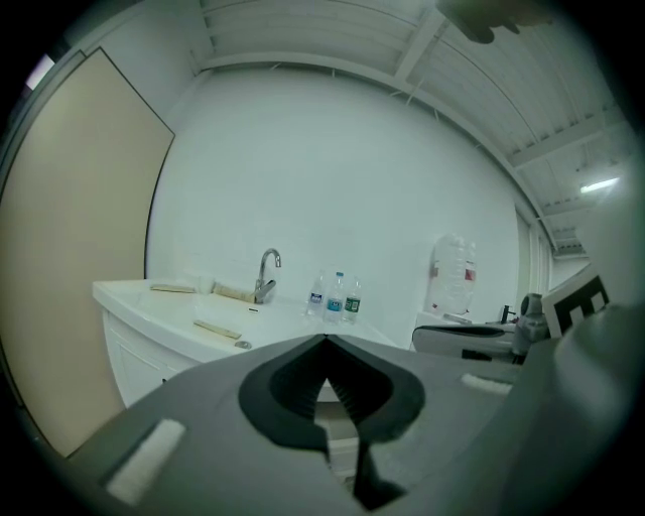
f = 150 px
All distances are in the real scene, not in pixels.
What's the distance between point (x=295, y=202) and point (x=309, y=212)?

9.2cm

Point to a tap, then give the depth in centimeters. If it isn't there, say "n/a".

(x=261, y=292), 62.9cm

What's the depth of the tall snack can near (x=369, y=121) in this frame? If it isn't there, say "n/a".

n/a

